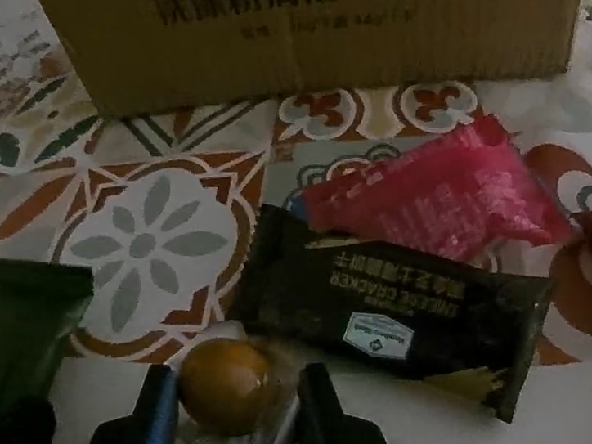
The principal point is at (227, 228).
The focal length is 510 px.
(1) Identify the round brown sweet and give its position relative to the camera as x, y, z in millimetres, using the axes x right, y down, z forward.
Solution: (-2, 34, 117)
